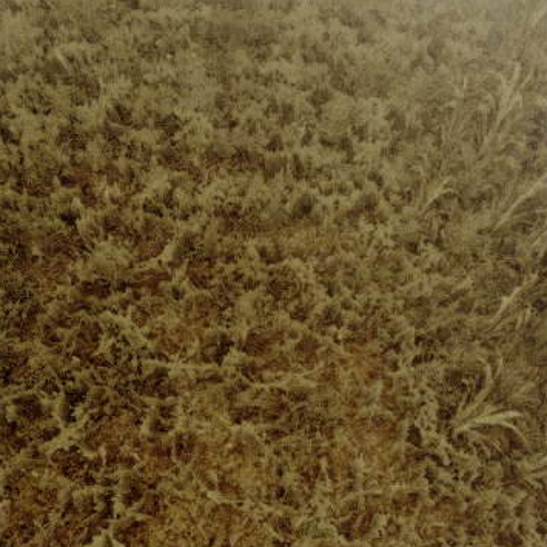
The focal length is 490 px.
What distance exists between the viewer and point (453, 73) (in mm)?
7542

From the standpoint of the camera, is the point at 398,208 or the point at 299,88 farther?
the point at 299,88

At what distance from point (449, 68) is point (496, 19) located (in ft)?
6.47

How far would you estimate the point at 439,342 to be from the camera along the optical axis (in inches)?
200

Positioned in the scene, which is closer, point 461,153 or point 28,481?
point 28,481

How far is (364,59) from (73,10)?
3998 mm

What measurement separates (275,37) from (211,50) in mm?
967

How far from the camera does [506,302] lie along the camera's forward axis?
4730 millimetres

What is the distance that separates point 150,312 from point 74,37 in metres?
4.29

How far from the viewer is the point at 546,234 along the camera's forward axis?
18.5 feet

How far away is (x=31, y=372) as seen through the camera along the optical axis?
4677 mm

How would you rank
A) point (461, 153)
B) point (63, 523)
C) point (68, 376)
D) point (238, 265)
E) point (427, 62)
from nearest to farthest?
point (63, 523) → point (68, 376) → point (238, 265) → point (461, 153) → point (427, 62)

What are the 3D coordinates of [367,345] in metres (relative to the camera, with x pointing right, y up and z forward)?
(1.07, -0.80, 5.35)

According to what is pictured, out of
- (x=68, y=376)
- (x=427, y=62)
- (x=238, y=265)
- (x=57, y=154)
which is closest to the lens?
(x=68, y=376)

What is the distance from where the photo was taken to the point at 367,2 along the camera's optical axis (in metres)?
7.78

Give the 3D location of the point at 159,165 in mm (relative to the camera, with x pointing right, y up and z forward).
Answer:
(-1373, 1349, 6475)

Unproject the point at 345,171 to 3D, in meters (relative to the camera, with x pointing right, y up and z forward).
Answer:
(1.02, 1.37, 6.60)

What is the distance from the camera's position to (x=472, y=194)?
607 cm

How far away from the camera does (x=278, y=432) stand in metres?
4.86

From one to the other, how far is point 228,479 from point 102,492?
1.06 metres

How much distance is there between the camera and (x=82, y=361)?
517 cm

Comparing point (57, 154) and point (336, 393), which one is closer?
point (336, 393)

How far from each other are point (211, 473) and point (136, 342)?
1.44 metres
